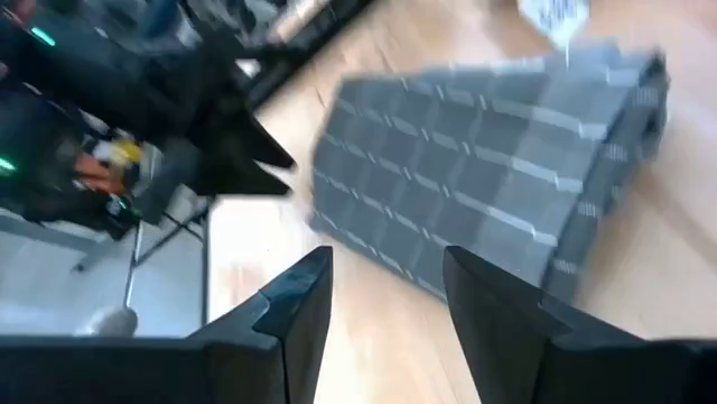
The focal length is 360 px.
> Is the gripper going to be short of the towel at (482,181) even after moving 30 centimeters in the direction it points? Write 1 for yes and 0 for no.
0
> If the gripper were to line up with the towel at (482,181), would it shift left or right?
Should be right.
